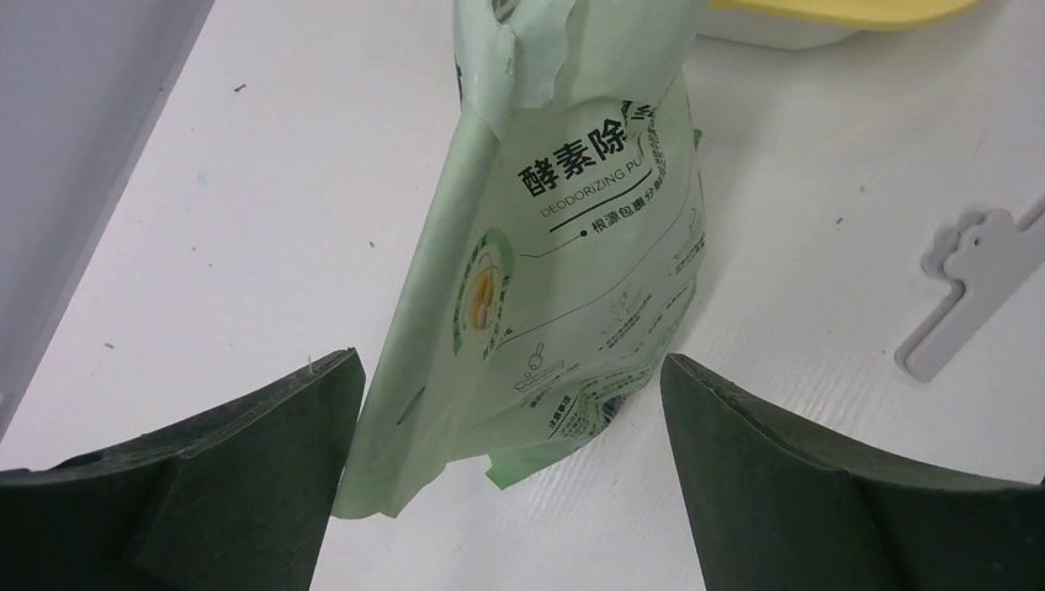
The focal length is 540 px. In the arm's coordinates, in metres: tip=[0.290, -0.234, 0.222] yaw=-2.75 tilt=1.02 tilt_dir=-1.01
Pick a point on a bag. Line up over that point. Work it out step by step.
Bag: pixel (546, 298)
Going straight down, the gripper lands at: (568, 361)
Error right in the picture: about -0.003 m
Error up in the picture: about 0.023 m
Picture right, in the arm's axes = (cos(yaw), sin(yaw)) = (cos(-2.75), sin(-2.75)) = (-0.924, -0.382)
Picture up, in the arm's axes = (-sin(yaw), cos(yaw)) = (0.382, -0.924)
Move = error right * picture right + error up * picture up = -0.003 * (-0.924, -0.382) + 0.023 * (0.382, -0.924) = (0.012, -0.020) m
New position = tip + move = (0.290, -0.234) + (0.012, -0.020) = (0.302, -0.254) m
Distance to move = sqrt(0.012^2 + (-0.020)^2) = 0.023 m
Lined up already (within 0.02 m)? 0.023 >= 0.02, so no
